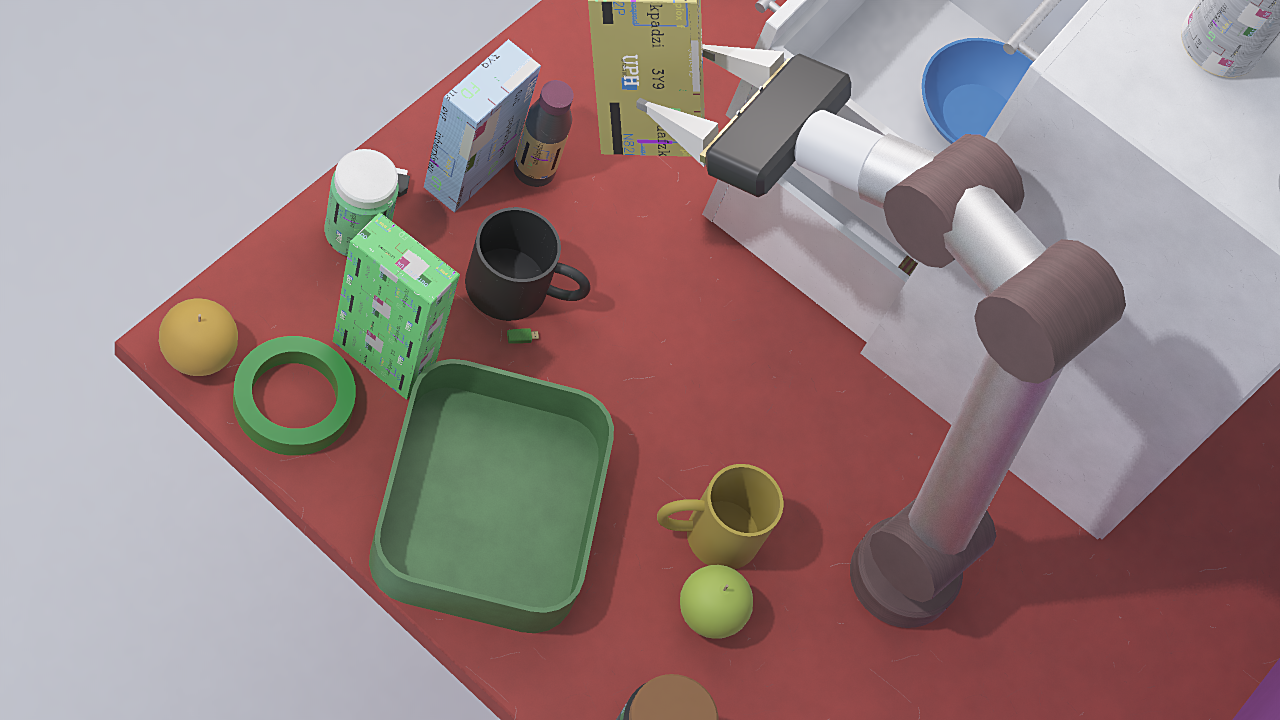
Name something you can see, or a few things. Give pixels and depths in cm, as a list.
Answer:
- bin (492,496): 196.5 cm
- mug (517,265): 207.4 cm

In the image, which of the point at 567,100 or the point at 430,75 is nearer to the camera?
the point at 567,100

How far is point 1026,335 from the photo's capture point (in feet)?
5.210

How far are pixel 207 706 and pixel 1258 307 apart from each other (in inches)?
55.46

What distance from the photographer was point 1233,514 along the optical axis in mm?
2117

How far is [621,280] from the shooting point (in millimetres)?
2095

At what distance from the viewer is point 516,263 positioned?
2.075 meters

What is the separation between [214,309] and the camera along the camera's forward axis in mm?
1930

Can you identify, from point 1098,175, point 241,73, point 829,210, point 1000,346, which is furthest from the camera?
point 241,73

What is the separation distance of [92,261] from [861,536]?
125.0 cm

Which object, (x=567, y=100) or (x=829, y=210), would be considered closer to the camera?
(x=567, y=100)

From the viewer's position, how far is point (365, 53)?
3059 millimetres

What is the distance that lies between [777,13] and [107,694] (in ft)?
4.062

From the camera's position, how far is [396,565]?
1918 millimetres

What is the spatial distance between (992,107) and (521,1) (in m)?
1.232

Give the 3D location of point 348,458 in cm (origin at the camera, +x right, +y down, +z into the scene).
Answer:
(-25.9, 8.8, 195.7)

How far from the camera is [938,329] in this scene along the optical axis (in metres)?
2.005

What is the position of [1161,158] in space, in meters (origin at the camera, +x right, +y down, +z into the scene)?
(0.398, -0.154, 1.681)
